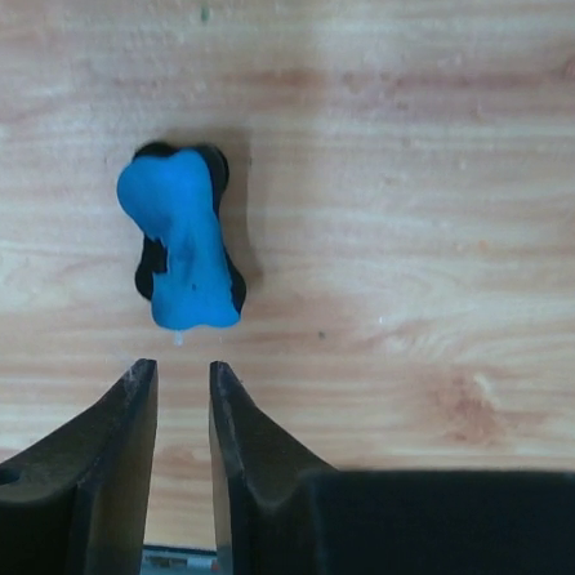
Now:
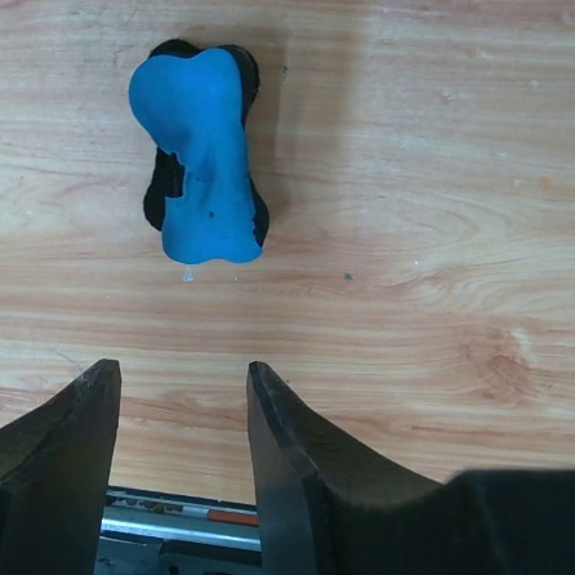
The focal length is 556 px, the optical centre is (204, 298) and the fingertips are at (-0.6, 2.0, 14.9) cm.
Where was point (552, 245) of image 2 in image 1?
[498, 299]
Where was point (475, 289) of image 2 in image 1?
[435, 340]
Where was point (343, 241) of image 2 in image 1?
[315, 304]
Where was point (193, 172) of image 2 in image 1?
[175, 252]
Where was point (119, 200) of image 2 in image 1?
[113, 276]
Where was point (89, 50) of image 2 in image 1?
[83, 152]
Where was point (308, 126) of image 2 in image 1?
[275, 208]
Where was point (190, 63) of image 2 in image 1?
[166, 163]
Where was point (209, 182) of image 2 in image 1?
[190, 260]
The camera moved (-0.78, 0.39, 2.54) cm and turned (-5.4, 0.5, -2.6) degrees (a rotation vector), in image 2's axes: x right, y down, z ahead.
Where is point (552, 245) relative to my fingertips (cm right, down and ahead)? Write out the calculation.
In image 1: (498, 299)
Lens distortion: small
With the camera's turn undone = (498, 299) rotated by (5.4, -0.5, 2.6) degrees = (494, 260)
Shift in x = 494 - 552 = -58 px
Pixels from centre = 494 - 204 = 290 px
Depth = (focal length × move right - pixels from centre × move ahead) / shift = (556 × (-0.78) - 290 × 2.54) / (-58) = (-433.68 - 736.6) / (-58) = -1170.28 / (-58) = 20.2 cm
Right of the camera ≈ 12.8 cm
Down from the camera ≈ -1.9 cm
From the fingertips = (right, down, depth) - fingertips = (12.8, -1.9, 20.2) - (-0.6, 2.0, 14.9) = (13.4, -3.9, 5.3) cm
Is that point where the fingertips would close? no
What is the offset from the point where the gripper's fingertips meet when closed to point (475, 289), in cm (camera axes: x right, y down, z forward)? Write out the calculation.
In image 1: (435, 340)
Lens distortion: small
With the camera's turn undone = (435, 340) rotated by (5.4, -0.5, 2.6) degrees = (428, 298)
Shift in x = 428 - 475 = -47 px
Pixels from centre = 428 - 204 = 224 px
Depth = (focal length × move right - pixels from centre × move ahead) / shift = (556 × (-0.78) - 224 × 2.54) / (-47) = (-433.68 - 568.96) / (-47) = -1002.64 / (-47) = 21.3 cm
Right of the camera = (x - centre x) × depth / focal length = (475 - 204) × 21.3 / 556 = 10.4 cm
Down from the camera = (y - centre y) × depth / focal length = (289 - 298) × 21.3 / 556 = -0.3 cm
From the fingertips = (right, down, depth) - fingertips = (10.4, -0.3, 21.3) - (-0.6, 2.0, 14.9) = (11.0, -2.3, 6.4) cm
Is that point where the fingertips would close? no
